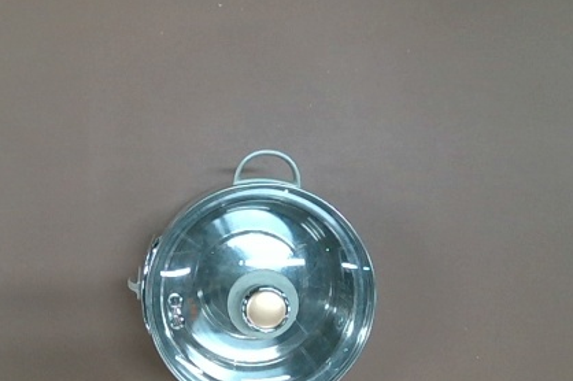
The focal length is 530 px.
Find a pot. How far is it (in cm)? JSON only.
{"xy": [258, 304], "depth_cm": 50.3}
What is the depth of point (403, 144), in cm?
68.3
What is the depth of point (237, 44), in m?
0.665
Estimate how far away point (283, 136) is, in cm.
67.5
